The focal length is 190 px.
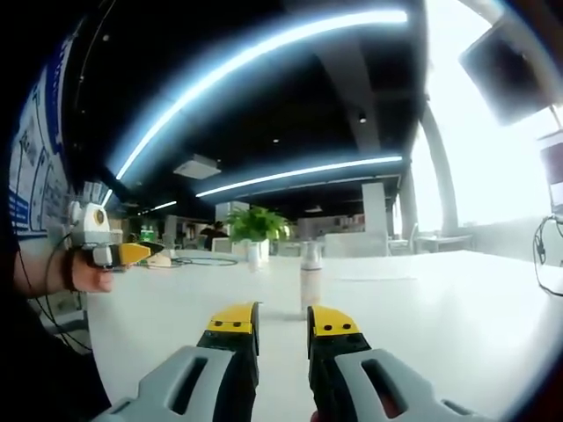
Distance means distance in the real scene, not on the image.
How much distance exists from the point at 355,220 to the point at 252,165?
3.171 m

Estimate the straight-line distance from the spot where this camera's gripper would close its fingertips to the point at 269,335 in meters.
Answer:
0.134

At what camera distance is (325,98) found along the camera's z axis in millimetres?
2233

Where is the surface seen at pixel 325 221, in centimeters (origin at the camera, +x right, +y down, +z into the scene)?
(101.5, 13.7, 529.7)

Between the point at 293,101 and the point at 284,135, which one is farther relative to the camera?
the point at 284,135

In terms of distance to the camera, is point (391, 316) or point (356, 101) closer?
point (391, 316)

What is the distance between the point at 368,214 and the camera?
4694 mm

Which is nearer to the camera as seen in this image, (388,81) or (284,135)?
(388,81)

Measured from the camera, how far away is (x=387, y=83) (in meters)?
1.815

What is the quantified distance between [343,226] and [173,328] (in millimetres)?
5241

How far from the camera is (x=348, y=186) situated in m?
5.083

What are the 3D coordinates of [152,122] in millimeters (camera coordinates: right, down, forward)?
(-2275, -1564, 2158)

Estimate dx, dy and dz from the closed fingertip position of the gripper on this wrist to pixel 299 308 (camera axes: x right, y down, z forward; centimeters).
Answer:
(0.5, 11.3, 18.9)

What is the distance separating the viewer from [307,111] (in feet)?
8.268

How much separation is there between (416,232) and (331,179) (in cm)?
287.9

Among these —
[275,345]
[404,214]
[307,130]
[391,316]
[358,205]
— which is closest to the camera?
[275,345]

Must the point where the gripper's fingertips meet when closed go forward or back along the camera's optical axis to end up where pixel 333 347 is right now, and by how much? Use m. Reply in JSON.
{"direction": "back", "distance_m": 0.062}

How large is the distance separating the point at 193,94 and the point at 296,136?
1.946 metres

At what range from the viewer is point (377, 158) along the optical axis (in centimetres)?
361.2

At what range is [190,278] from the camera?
0.514m

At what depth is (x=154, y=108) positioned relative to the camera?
1899 mm

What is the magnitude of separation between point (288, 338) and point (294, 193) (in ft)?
16.981

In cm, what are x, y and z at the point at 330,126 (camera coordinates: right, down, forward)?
(66.9, -153.3, 283.2)

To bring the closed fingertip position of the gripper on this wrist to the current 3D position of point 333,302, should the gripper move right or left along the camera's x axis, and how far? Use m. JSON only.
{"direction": "right", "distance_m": 0.074}

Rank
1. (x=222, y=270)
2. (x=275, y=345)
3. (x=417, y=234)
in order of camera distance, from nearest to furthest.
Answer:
(x=275, y=345), (x=222, y=270), (x=417, y=234)

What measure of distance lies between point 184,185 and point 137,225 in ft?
7.380

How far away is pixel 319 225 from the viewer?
209.29 inches
